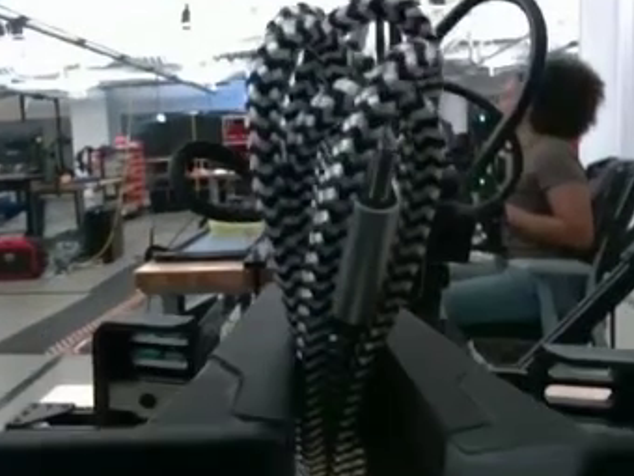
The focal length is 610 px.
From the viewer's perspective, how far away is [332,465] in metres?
0.084

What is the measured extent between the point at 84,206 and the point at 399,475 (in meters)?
5.790

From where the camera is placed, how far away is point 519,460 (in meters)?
0.045

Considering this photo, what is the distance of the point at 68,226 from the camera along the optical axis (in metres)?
5.518

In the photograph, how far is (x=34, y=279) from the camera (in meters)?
4.896

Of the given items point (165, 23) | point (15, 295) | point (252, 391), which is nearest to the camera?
point (252, 391)

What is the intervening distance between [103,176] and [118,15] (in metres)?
1.411

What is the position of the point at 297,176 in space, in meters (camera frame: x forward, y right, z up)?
(0.075, -0.003, 0.008)

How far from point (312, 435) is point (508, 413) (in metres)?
0.028

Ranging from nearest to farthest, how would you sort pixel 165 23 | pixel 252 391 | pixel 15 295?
pixel 252 391
pixel 15 295
pixel 165 23

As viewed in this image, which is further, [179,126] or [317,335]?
[179,126]

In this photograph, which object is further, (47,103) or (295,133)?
(47,103)

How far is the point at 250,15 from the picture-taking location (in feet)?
16.975

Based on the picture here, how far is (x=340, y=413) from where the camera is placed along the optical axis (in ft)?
0.265

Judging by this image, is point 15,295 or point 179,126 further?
point 179,126

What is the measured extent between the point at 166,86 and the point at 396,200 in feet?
18.582

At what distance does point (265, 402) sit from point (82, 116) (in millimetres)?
5804

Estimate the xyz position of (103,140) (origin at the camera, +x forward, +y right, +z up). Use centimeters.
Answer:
(540.1, -196.1, 89.2)

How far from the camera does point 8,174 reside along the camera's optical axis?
16.990ft

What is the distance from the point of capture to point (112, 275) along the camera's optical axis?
194.36 inches

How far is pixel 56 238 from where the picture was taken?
5293 millimetres

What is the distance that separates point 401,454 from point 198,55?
5.450 m

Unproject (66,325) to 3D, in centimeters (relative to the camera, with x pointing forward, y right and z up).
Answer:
(375.7, -158.9, -55.3)
